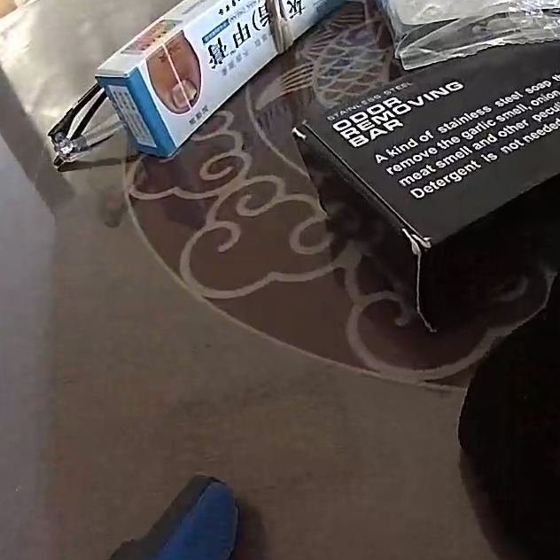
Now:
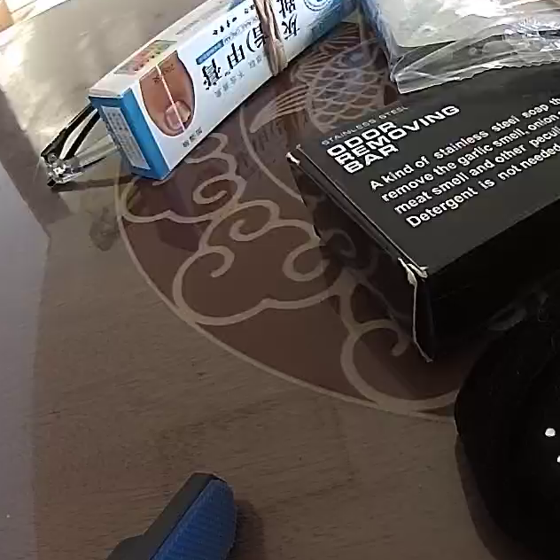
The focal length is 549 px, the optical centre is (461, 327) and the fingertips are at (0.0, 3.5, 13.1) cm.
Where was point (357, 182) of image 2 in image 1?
[362, 157]
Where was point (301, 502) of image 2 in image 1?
[305, 477]
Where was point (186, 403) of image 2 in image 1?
[192, 378]
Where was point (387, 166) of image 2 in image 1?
[392, 140]
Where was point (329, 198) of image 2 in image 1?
[335, 173]
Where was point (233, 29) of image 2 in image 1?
[239, 8]
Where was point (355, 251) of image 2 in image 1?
[360, 224]
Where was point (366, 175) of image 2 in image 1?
[371, 149]
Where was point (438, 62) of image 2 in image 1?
[441, 39]
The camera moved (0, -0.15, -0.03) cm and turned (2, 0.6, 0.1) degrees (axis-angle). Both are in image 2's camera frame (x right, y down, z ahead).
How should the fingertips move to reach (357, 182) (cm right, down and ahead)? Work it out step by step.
Match in image 1: (362, 157)
Lens distortion: small
With the camera's turn undone = (362, 157) rotated by (-2, -0.6, -0.1) degrees = (357, 178)
Parallax in y = 178 − 182 = -4 px, too small to triangulate
Depth ≈ 12.1 cm
Right of the camera = (x − centre x) × depth ÷ focal length = (357 − 461) × 12.1 ÷ 549 = -2.3 cm
Down from the camera = (y − centre y) × depth ÷ focal length = (182 − 327) × 12.1 ÷ 549 = -3.2 cm
Offset = (right, down, depth) − fingertips = (-2.3, -3.2, 12.1) − (0.0, 3.5, 13.1) = (-2.3, -6.7, -1.0) cm
Between the fingers? no
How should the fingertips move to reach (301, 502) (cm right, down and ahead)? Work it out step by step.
Match in image 1: (305, 477)
Lens distortion: too large to triangulate
Depth ≈ 11.5 cm
Right of the camera ≈ -3.6 cm
Down from the camera ≈ 3.9 cm
Offset = (right, down, depth) − fingertips = (-3.6, 3.9, 11.5) − (0.0, 3.5, 13.1) = (-3.6, 0.4, -1.6) cm
Between the fingers? maybe
